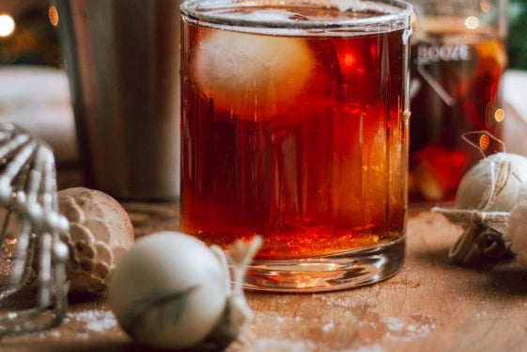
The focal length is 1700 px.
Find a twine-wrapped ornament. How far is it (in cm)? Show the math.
Position in the image: (487, 205)
Endpoints: (463, 262), (509, 152)
Size in the image = √((509 − 463)² + (262 − 152)²) = 119 px
Real size ≈ 4.6 cm
Depth = focal length × real size ÷ size in the image = 1700 × 4.6 ÷ 119 = 65.7 cm
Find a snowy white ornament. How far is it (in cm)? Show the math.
Position in the image: (181, 292)
Endpoints: (110, 292), (241, 292)
Size in the image = 241 − 110 = 131 px
Real size ≈ 4.4 cm
Depth = focal length × real size ÷ size in the image = 1700 × 4.4 ÷ 131 = 57.1 cm
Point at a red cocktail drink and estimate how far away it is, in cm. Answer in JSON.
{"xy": [297, 134], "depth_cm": 62.0}
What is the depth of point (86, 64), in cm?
74.1
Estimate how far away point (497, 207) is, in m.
0.66
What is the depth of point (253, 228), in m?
0.62
